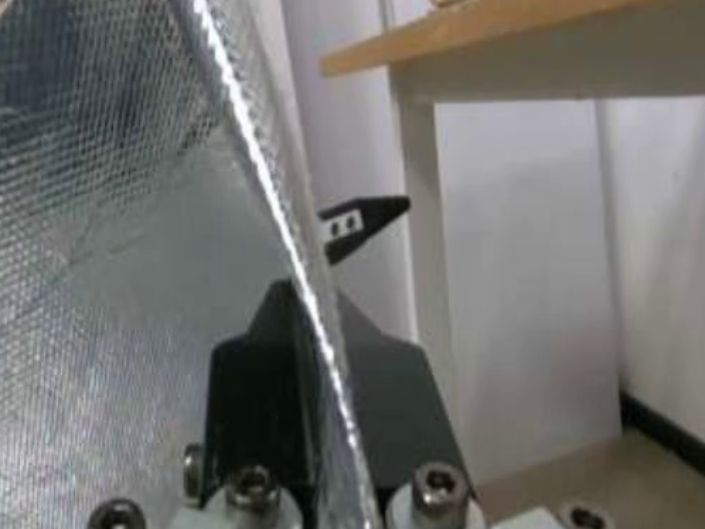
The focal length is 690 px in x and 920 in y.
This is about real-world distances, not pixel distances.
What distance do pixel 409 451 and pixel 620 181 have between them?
1446mm

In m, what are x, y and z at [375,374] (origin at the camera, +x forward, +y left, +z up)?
(0.116, -0.004, -0.014)

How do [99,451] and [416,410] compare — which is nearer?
[416,410]

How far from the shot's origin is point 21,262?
0.155 meters

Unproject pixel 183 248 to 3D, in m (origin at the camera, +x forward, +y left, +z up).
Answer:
(0.165, 0.042, 0.003)

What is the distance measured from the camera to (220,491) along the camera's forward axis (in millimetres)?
95

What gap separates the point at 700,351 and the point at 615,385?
0.227 m

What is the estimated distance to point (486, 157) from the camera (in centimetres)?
139.4

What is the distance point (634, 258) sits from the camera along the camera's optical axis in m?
1.455

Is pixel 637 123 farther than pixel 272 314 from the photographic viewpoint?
Yes

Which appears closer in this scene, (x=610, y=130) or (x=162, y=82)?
(x=162, y=82)

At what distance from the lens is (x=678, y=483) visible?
1.364 meters

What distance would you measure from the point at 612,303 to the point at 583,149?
253 millimetres

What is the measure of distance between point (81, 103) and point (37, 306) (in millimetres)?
39

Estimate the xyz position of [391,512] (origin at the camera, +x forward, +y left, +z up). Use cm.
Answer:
(9.4, -0.5, -2.5)

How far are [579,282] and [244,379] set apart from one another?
144.2cm

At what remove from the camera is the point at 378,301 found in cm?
143.8

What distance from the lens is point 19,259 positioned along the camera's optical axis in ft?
0.507

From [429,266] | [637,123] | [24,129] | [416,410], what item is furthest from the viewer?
[637,123]

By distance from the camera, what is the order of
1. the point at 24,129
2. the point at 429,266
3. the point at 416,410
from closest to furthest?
the point at 416,410 < the point at 24,129 < the point at 429,266

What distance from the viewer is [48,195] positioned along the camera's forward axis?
0.505 feet

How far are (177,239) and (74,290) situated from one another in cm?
2.7

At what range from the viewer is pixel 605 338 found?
1.506 meters
